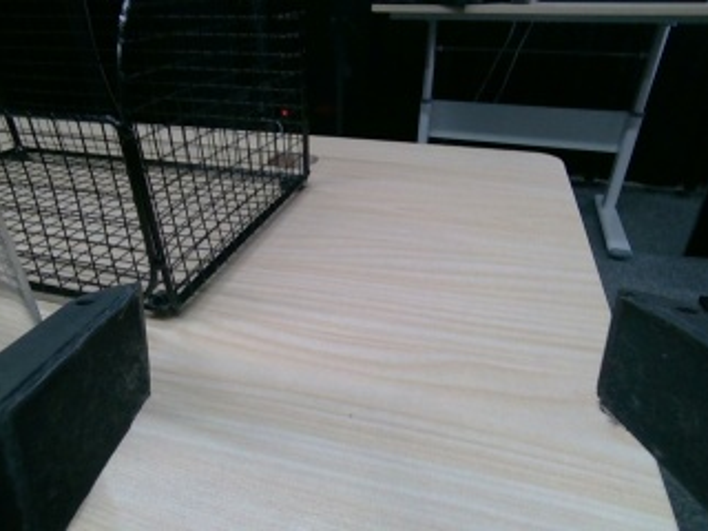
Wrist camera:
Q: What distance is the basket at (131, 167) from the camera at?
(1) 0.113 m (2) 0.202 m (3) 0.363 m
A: 2
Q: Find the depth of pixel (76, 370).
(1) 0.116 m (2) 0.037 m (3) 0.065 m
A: 3
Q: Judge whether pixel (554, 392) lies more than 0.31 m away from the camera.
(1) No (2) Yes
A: 1
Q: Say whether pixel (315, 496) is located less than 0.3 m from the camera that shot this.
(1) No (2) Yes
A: 2
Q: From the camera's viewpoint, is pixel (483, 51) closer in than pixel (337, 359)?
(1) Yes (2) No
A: 2
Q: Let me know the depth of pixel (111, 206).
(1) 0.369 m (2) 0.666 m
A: 1
